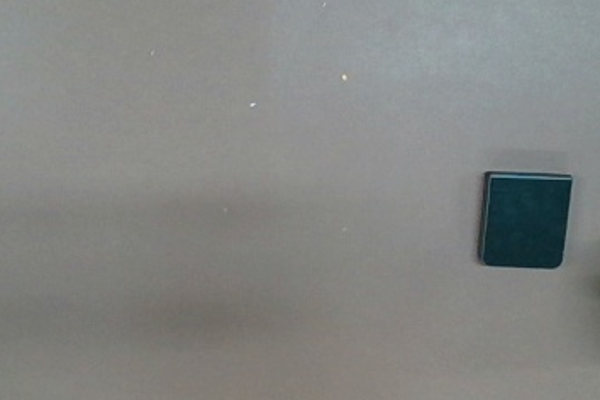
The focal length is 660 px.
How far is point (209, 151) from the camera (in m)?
0.590
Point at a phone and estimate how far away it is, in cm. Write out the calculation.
Location: (526, 204)
Endpoints: (520, 266), (529, 173)
Span in the image = sqrt((529 - 520)^2 + (266 - 173)^2) = 93 px
Physical span: about 8.3 cm
Distance from the camera = focal length * physical span / span in the image = 660 * 8.3 / 93 = 58.9 cm
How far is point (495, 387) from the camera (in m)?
0.627
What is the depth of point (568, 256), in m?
0.591
